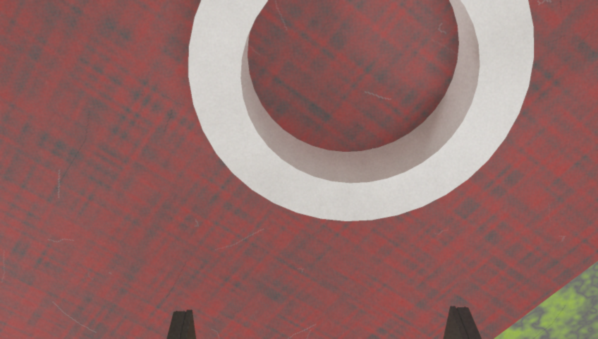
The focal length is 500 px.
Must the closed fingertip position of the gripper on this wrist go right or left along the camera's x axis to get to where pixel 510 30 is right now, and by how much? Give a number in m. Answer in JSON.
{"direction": "right", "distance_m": 0.058}

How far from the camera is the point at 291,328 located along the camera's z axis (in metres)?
0.250

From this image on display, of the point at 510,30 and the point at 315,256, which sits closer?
the point at 510,30

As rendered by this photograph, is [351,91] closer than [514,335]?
Yes

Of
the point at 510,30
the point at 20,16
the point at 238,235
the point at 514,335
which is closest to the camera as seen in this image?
the point at 510,30

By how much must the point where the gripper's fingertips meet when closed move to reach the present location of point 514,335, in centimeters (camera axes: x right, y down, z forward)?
(10.1, 3.8, 10.6)

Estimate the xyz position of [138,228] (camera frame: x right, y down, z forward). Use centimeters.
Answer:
(-7.0, 2.6, 22.0)

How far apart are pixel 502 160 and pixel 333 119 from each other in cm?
7.1

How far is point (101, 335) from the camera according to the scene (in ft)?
0.829

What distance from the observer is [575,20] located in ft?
0.575

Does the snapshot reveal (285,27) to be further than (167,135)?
No

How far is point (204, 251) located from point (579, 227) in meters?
0.165

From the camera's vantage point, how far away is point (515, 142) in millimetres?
199

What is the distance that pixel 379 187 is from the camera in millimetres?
181

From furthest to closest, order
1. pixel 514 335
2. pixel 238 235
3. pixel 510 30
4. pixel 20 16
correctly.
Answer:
pixel 514 335, pixel 238 235, pixel 20 16, pixel 510 30

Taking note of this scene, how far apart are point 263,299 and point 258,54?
0.390 feet

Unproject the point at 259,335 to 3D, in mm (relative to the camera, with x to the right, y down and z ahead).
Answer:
(-20, 83, 253)

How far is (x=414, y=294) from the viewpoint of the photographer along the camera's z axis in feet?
0.783

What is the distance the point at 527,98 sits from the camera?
190 millimetres

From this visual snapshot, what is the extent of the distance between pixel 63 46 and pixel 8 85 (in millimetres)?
28

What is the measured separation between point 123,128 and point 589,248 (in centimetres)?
20.7

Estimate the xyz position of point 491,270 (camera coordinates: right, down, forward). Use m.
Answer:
(0.088, 0.046, 0.231)

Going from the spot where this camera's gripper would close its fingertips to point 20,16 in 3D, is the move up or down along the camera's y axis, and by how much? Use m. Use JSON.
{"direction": "up", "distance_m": 0.098}

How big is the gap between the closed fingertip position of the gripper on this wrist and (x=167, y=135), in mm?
97

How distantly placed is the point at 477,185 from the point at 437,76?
52mm

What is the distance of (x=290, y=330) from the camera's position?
251 mm

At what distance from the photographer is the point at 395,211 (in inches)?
7.33
